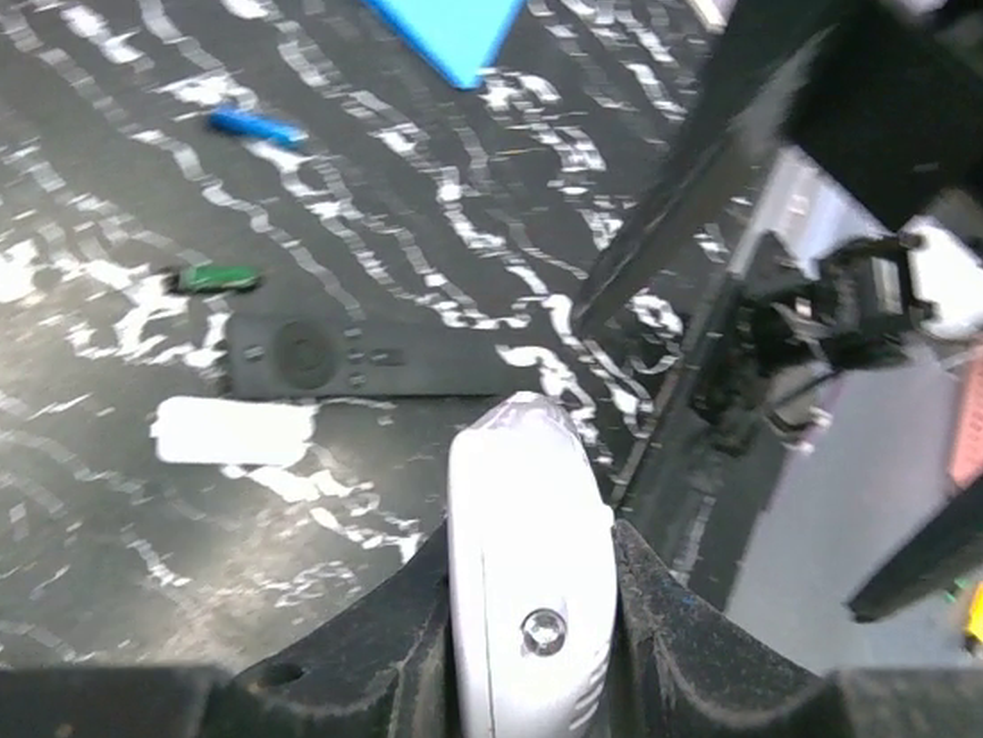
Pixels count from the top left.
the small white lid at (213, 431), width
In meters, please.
0.028

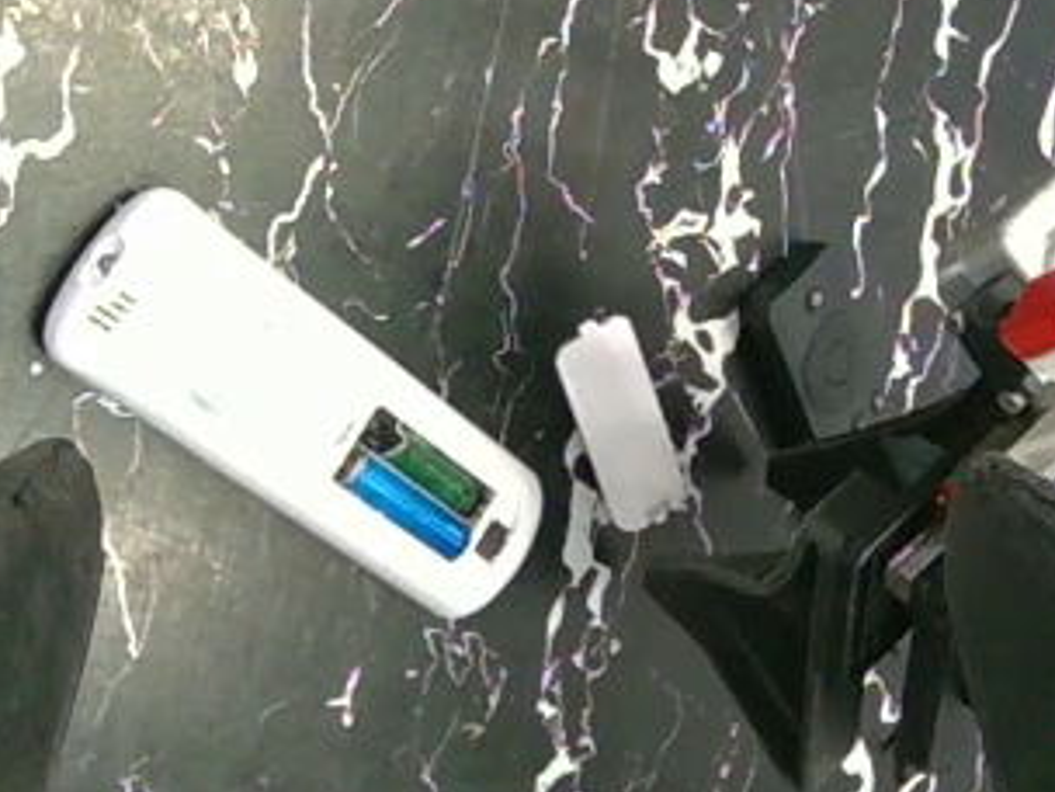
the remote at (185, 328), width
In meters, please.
0.044

